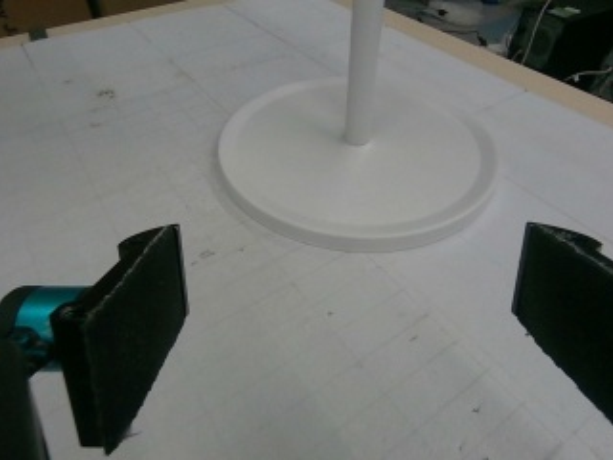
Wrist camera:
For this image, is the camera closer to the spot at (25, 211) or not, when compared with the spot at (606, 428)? no
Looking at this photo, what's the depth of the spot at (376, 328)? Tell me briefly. 21.3 cm from the camera.
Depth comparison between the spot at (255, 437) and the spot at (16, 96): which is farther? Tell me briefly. Farther: the spot at (16, 96)
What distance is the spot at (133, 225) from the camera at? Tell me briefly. Somewhere near 26.6 cm.
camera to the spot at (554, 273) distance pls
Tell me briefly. Its depth is about 8.7 cm.
